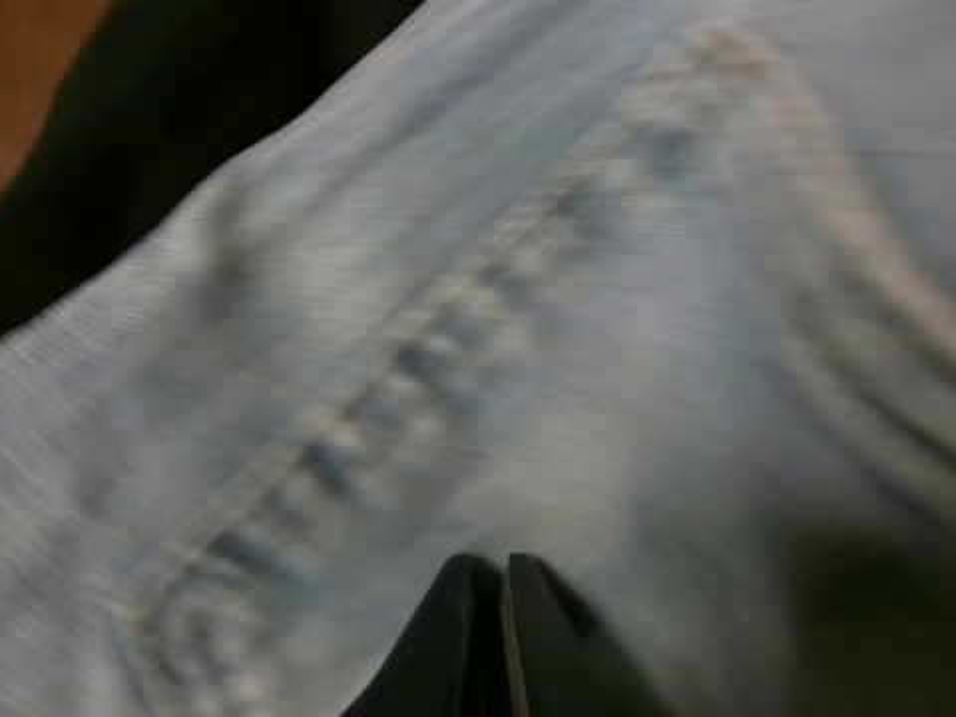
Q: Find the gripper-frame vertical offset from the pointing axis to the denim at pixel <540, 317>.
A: up 31 millimetres
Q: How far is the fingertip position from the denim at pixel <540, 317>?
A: 43 millimetres
